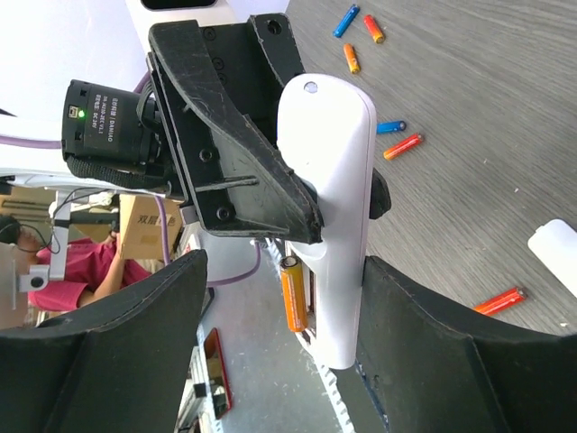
Prompt: 800 mm: is the spot at pixel (261, 405) farther than that from the camera? (Y/N)
Response: N.

Prompt: In terms of depth, which comes first from the camera: the spot at pixel (335, 283) or the spot at pixel (151, 13)?
Response: The spot at pixel (335, 283) sits closer.

Prompt: Between the spot at pixel (467, 26) and the spot at pixel (192, 389), which is nearer the lens?
Response: The spot at pixel (467, 26) is nearer.

Prompt: how far away is the spot at pixel (299, 155) from the camera in this shot
Response: Somewhere near 123 mm.

